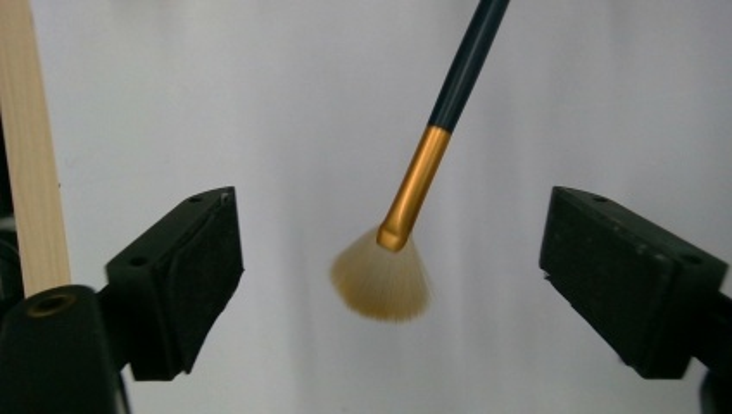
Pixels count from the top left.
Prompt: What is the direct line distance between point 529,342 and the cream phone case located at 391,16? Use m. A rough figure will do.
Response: There isn't a cream phone case in this view.

